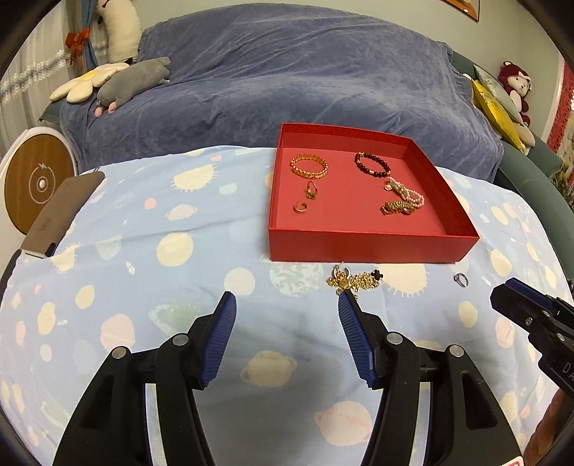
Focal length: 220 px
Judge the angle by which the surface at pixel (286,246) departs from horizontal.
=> 88 deg
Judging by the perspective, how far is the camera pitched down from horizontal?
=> 50 deg
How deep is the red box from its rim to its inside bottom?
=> 47 mm
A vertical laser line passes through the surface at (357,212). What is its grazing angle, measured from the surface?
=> 88 deg
